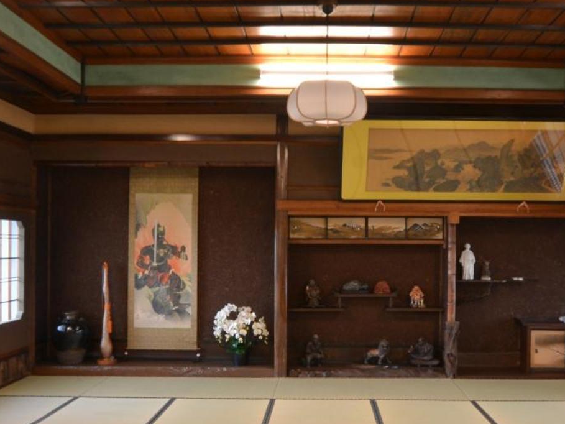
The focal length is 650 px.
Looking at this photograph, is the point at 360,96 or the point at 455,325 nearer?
the point at 360,96

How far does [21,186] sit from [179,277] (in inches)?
79.2

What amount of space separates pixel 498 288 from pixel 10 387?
551 centimetres

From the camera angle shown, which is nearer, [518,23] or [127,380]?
[518,23]

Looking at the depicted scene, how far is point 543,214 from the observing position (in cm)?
703

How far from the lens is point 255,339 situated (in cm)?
746

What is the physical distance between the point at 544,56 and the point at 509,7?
1574mm

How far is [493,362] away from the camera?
24.6 ft

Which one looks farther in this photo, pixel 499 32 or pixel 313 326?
pixel 313 326

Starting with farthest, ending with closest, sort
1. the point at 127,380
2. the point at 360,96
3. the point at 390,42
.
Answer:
1. the point at 127,380
2. the point at 390,42
3. the point at 360,96

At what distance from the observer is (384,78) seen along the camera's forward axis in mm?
6540

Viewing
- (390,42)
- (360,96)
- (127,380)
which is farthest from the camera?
(127,380)

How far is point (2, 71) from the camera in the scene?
233 inches

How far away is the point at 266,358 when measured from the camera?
25.4 ft

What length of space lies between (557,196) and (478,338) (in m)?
1.90

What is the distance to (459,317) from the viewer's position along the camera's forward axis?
7574 millimetres

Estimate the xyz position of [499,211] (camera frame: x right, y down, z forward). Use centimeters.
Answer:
(243, 0, 707)

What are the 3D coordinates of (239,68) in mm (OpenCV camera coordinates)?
(-425, -1469, 6765)

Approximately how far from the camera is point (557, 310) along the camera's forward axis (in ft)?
24.6

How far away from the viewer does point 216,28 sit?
573 cm

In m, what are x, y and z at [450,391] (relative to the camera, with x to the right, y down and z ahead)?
(1.73, 1.84, 6.41)

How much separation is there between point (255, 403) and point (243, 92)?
312 cm

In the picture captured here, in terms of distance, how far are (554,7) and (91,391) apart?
5.43 m
